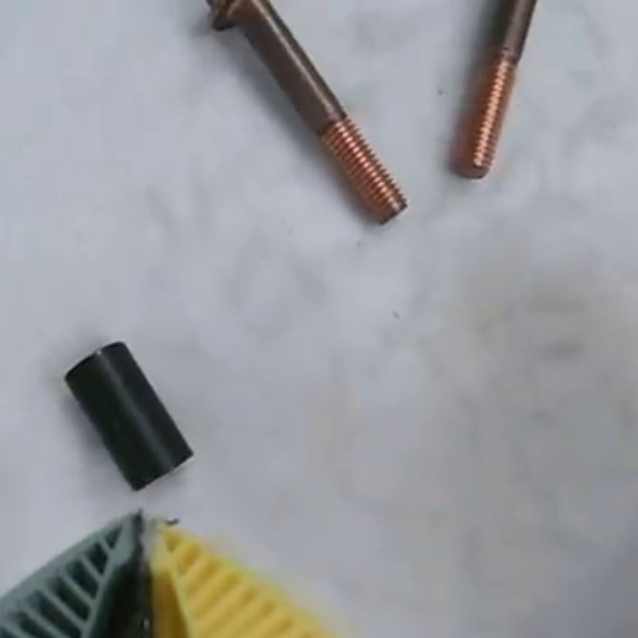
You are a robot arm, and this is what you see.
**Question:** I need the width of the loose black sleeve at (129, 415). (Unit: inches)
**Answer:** 0.7 in.

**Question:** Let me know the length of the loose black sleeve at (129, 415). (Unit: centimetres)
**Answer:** 3.5 cm.

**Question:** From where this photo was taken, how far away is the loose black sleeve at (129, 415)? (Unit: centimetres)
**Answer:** 19.4 cm.

